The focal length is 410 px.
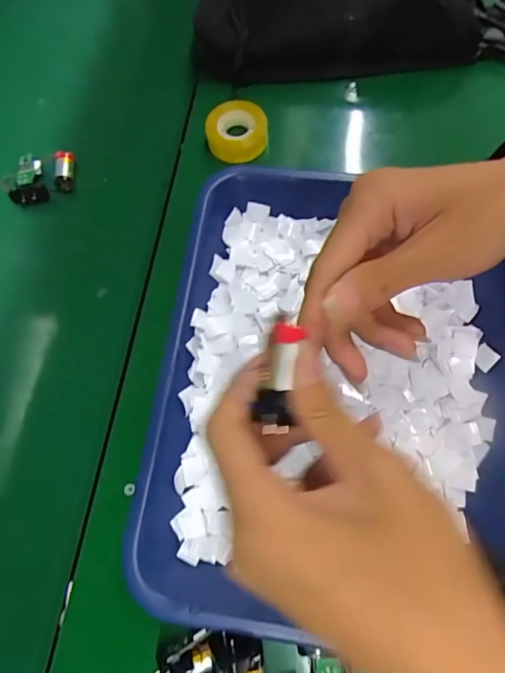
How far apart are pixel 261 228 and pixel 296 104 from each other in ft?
0.62

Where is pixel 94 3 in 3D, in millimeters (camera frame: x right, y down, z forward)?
(-301, -634, 783)

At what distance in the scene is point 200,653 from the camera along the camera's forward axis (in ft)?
0.84

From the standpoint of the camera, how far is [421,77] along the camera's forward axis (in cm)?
42.9

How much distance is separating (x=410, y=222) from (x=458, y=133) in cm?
38.6

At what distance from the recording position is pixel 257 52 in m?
0.40

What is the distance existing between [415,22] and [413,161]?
14.5 centimetres

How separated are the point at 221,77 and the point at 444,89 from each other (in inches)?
9.36

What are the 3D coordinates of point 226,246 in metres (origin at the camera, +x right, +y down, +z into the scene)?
(-0.023, -0.079, 0.357)

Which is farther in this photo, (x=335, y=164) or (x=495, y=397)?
(x=335, y=164)

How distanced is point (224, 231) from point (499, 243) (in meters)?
0.23

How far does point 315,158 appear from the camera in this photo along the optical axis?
20.75 inches

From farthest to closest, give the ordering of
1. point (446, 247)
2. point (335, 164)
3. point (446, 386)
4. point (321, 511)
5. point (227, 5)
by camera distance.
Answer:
point (335, 164) → point (227, 5) → point (446, 386) → point (446, 247) → point (321, 511)

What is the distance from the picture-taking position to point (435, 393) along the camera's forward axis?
30.4 centimetres

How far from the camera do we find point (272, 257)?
34.6cm

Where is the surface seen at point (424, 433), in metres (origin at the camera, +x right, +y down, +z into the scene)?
(0.124, 0.070, 0.296)

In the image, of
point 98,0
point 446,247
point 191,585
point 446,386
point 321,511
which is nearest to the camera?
point 321,511

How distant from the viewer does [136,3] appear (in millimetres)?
799

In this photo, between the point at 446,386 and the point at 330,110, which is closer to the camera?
the point at 446,386

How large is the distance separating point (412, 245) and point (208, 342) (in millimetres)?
175

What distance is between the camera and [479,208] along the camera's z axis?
17.9 centimetres

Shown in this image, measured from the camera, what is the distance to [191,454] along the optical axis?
297 millimetres

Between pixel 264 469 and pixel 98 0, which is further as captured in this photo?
pixel 98 0
